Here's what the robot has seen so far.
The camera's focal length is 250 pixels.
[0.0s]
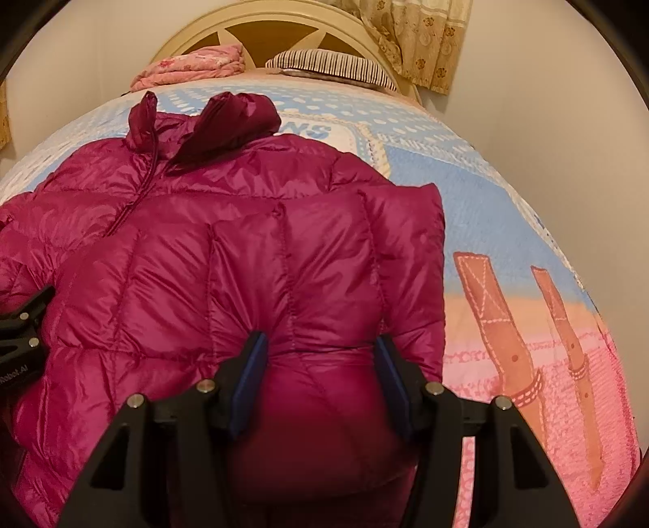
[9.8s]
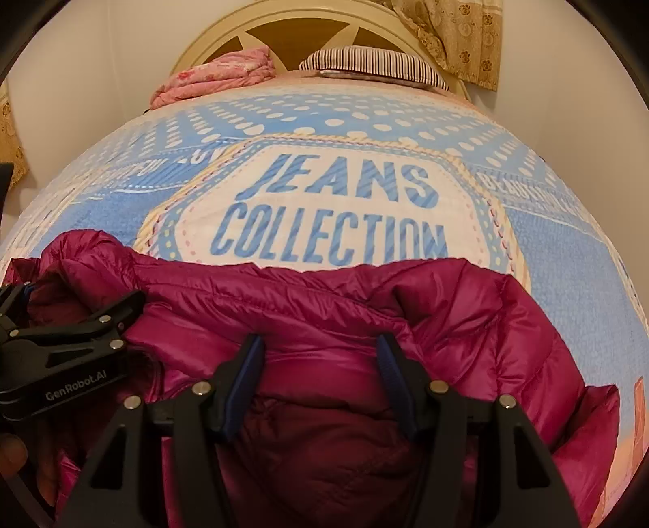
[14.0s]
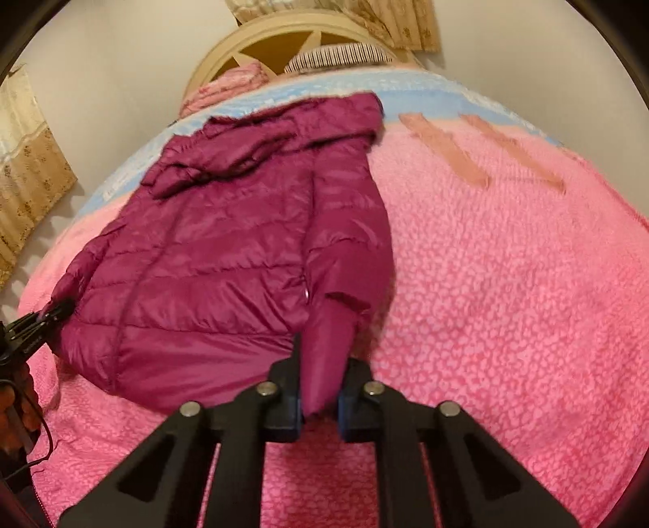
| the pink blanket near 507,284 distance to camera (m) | 0.124 |
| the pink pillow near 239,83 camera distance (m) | 1.105 |
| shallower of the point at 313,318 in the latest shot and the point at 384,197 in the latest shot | point at 313,318 in the latest shot |
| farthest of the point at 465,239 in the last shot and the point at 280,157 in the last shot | point at 280,157 in the last shot |
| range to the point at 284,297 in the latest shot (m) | 0.137 |
